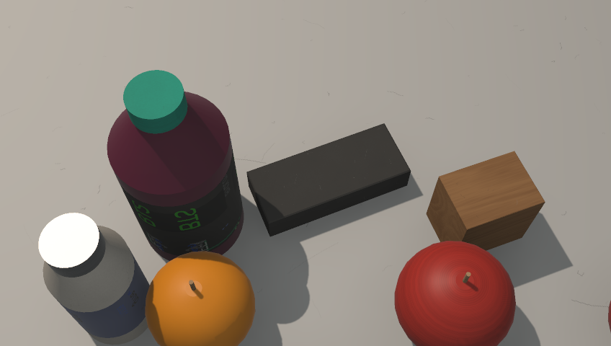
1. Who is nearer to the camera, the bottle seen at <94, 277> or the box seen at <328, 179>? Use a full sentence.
Between the bottle seen at <94, 277> and the box seen at <328, 179>, the one that comes first in depth is the bottle.
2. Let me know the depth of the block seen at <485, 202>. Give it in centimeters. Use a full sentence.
The distance between the lens and the block seen at <485, 202> is 41.9 cm.
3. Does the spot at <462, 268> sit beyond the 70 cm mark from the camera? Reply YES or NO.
NO
